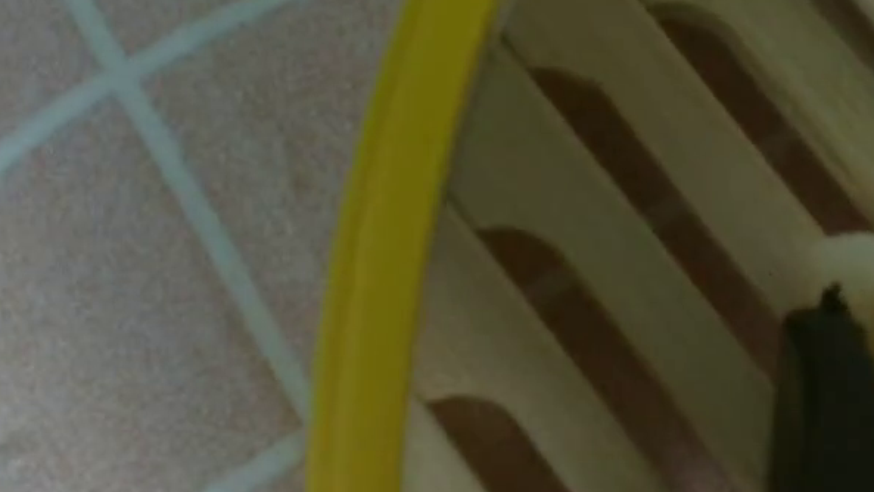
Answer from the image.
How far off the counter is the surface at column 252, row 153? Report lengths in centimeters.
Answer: ~0.0 cm.
